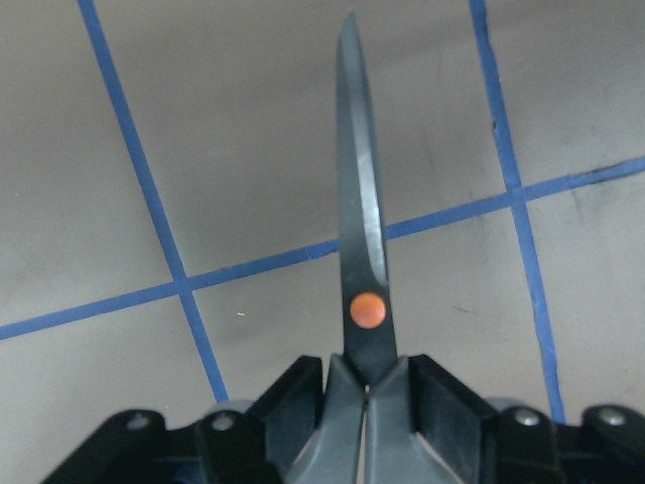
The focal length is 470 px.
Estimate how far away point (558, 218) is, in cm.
31.0
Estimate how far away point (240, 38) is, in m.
0.303
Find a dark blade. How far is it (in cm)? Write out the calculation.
Position in the image: (370, 348)
Endpoints: (340, 38), (373, 383)
Span in the image = sqrt((373 - 340)^2 + (383 - 38)^2) = 347 px
Actual span: about 9.8 cm
Distance = focal length * actual span / span in the image = 470 * 9.8 / 347 = 13.3 cm
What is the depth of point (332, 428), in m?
0.127
